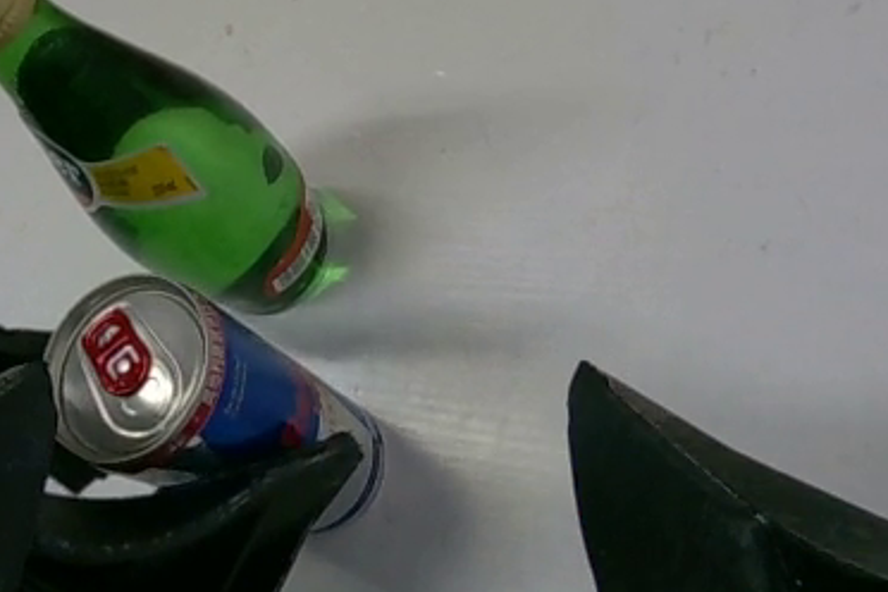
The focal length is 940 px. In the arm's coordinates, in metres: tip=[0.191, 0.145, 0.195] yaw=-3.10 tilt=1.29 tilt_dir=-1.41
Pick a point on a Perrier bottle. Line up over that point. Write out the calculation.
Perrier bottle: at (189, 185)
Spot straight below the gripper: (552, 535)
Offset right in the image ≈ -0.087 m
Offset up in the image ≈ 0.103 m
Image right, in the arm's axes = (cos(yaw), sin(yaw)) = (cos(-3.10), sin(-3.10)) = (-0.999, -0.042)
Image up, in the arm's axes = (-sin(yaw), cos(yaw)) = (0.042, -0.999)
Move = offset right * image right + offset up * image up = -0.087 * (-0.999, -0.042) + 0.103 * (0.042, -0.999) = (0.091, -0.099) m
Goal = tip + move = (0.191, 0.145) + (0.091, -0.099) = (0.282, 0.046) m
Length of the move = sqrt(0.091^2 + (-0.099)^2) = 0.134 m
Lined up already (within 0.02 m)? 0.134 >= 0.02, so no
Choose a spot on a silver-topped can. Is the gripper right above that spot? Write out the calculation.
Silver-topped can: at (168, 387)
Spot straight below the gripper: (552, 535)
Offset right in the image ≈ -0.066 m
Offset up in the image ≈ 0.024 m
Image right, in the arm's axes = (cos(yaw), sin(yaw)) = (cos(-3.10), sin(-3.10)) = (-0.999, -0.042)
Image up, in the arm's axes = (-sin(yaw), cos(yaw)) = (0.042, -0.999)
Move = offset right * image right + offset up * image up = -0.066 * (-0.999, -0.042) + 0.024 * (0.042, -0.999) = (0.067, -0.021) m
Goal = tip + move = (0.191, 0.145) + (0.067, -0.021) = (0.258, 0.124) m
Length of the move = sqrt(0.067^2 + (-0.021)^2) = 0.070 m
Lined up (within 0.02 m)? 0.070 >= 0.02, so no
